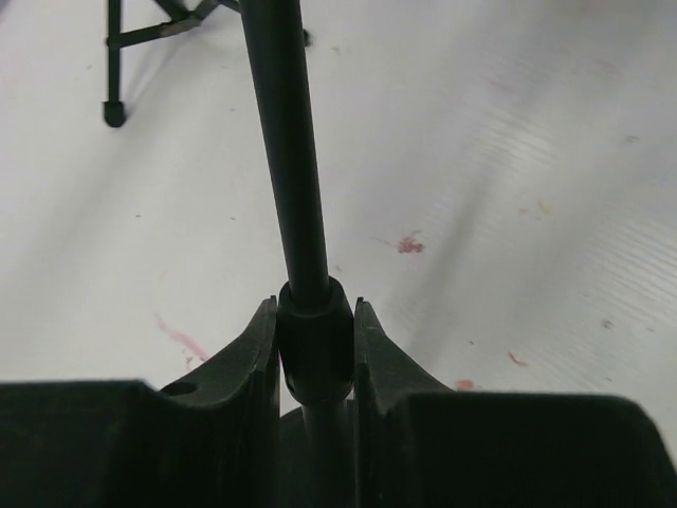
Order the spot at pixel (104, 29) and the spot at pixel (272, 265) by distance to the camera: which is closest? The spot at pixel (272, 265).
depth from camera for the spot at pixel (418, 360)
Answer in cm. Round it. ~25 centimetres.
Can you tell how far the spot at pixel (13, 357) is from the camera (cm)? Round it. ~35 centimetres.
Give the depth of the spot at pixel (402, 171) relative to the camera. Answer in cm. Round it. ~27 centimetres.
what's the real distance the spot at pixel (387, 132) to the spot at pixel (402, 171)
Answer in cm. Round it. ~3 centimetres.
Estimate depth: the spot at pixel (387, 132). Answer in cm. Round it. ~28 centimetres.
